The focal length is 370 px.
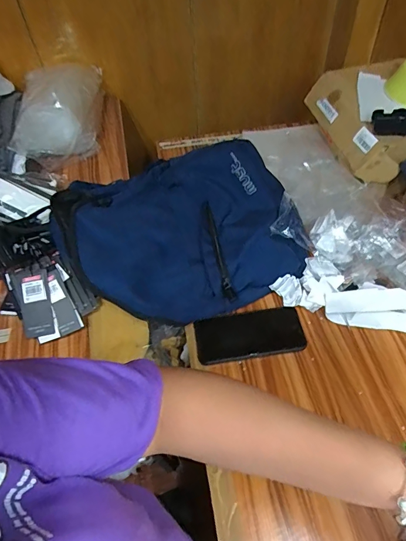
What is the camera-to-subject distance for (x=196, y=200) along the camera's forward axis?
0.743m

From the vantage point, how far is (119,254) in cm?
64.4

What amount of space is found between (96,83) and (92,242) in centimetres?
62.1

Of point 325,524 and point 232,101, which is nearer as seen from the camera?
point 325,524

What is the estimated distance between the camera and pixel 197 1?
963 mm

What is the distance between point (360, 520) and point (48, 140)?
915 millimetres

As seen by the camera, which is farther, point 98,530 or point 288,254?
point 288,254

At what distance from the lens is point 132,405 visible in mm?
279

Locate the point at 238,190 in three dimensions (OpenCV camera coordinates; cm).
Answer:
(6.9, -15.5, 72.4)

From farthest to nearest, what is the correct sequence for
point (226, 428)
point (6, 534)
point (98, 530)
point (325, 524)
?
point (325, 524)
point (226, 428)
point (98, 530)
point (6, 534)

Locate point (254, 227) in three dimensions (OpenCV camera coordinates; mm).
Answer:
(90, -75, 645)

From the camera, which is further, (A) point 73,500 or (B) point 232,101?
(B) point 232,101

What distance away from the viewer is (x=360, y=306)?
0.598 metres

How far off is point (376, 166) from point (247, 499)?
0.597 metres

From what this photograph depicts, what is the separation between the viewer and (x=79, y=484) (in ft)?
0.826

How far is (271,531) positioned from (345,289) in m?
0.364

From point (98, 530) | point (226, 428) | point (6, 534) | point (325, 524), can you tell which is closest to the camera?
point (6, 534)

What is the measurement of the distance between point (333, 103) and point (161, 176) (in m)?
0.396

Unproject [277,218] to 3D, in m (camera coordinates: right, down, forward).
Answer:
(0.130, -0.091, 0.655)

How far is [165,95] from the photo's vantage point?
3.910 ft

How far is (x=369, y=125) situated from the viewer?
700 millimetres

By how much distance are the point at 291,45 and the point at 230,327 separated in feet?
2.963

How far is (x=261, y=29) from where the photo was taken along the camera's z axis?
41.46 inches
